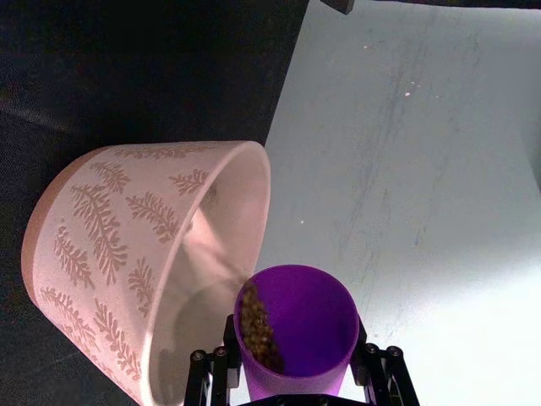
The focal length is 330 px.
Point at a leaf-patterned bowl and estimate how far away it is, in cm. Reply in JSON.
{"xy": [144, 237], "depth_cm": 11.2}
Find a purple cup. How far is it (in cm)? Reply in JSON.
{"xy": [310, 308], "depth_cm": 16.3}
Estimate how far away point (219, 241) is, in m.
0.229
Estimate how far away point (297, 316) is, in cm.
16.5
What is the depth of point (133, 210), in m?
0.119
